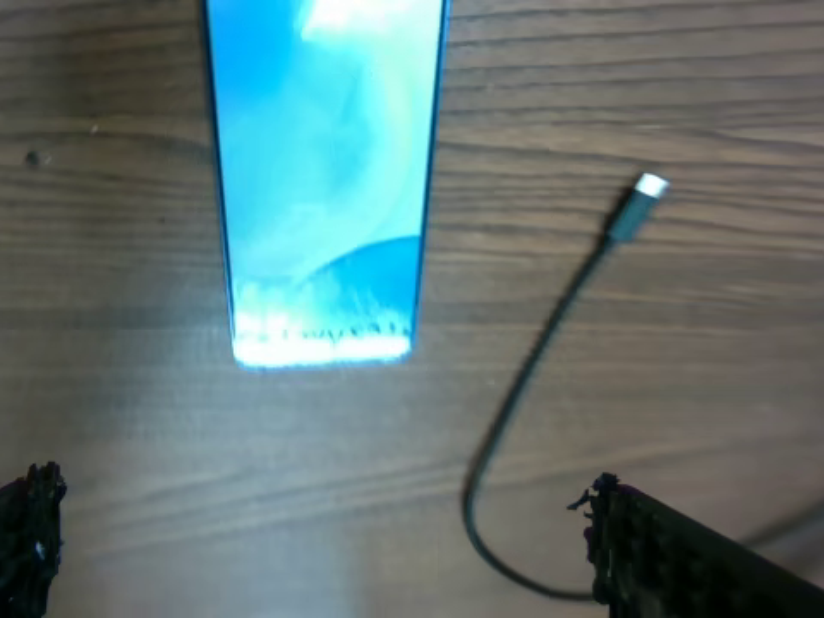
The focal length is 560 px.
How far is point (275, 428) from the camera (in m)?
0.259
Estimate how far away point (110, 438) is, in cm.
25.0
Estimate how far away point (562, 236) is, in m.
0.226
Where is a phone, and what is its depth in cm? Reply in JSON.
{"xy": [323, 66], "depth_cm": 17.6}
